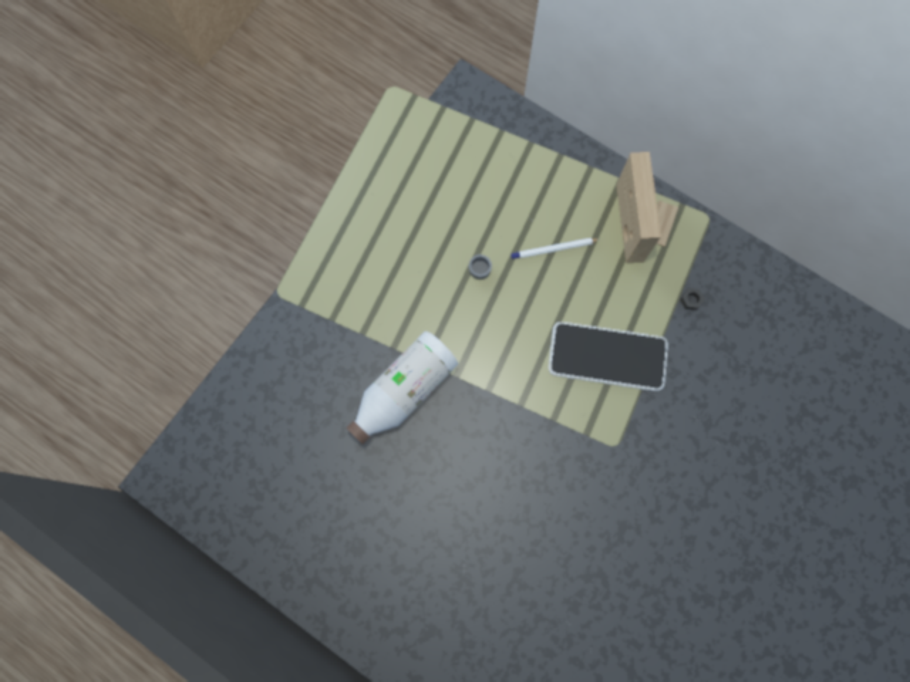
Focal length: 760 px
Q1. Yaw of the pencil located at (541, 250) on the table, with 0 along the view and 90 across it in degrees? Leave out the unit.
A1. 78

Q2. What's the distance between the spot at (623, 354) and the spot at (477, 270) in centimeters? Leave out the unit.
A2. 22.4

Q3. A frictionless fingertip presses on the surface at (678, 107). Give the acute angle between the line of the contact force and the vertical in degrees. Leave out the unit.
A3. 90

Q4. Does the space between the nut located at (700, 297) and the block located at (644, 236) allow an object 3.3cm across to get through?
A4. Yes

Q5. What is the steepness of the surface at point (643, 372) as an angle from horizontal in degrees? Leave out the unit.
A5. 0

